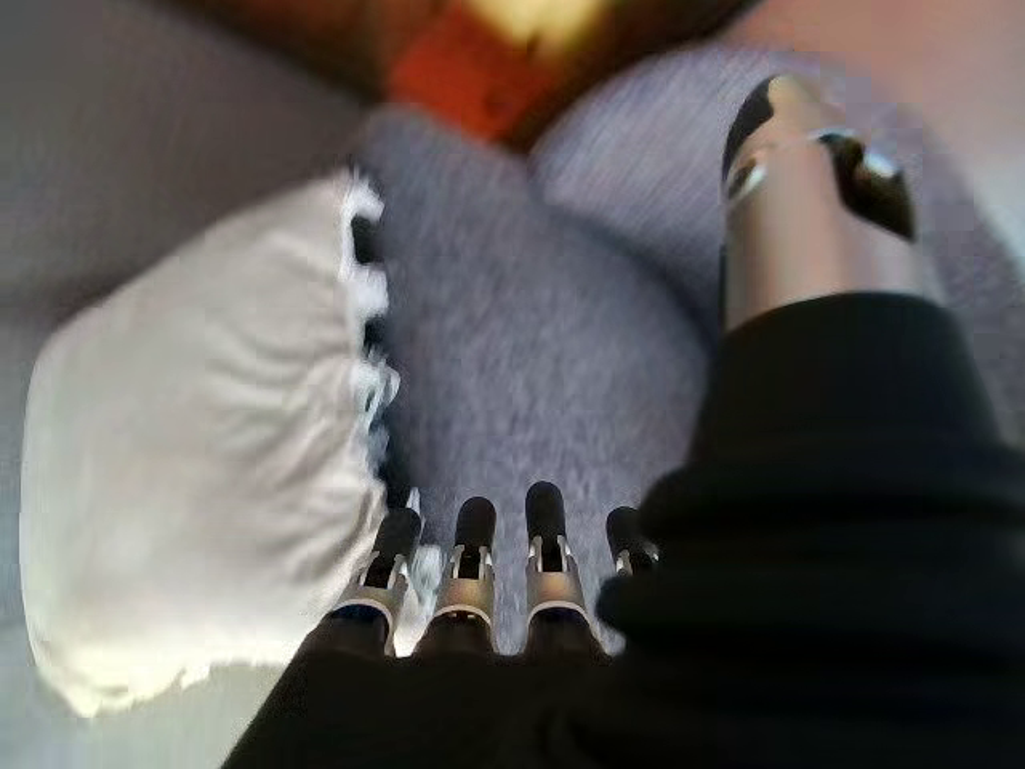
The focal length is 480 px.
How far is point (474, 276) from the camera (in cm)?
41.2
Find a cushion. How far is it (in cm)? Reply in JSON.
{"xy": [192, 479], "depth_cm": 31.2}
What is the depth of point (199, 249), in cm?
37.2
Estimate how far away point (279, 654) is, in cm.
31.6
